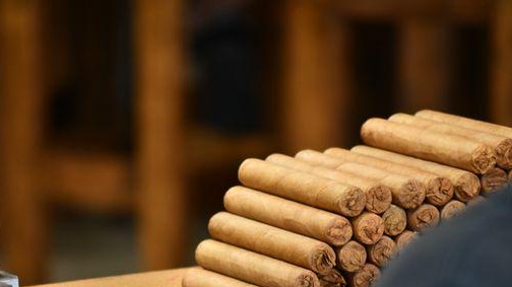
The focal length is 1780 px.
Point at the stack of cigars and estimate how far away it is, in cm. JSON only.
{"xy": [346, 214], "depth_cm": 130.0}
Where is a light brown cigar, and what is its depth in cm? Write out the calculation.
Location: (429, 145)
Opposite edges: (361, 128), (495, 161)
Size in pixels = sqrt((495 - 361)^2 + (161 - 128)^2) = 138 px
Real size: about 10.6 cm
Depth = focal length * real size / size in pixels = 1780 * 10.6 / 138 = 136.7 cm
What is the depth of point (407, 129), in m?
1.386
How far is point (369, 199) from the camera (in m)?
1.304
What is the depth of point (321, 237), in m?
1.302
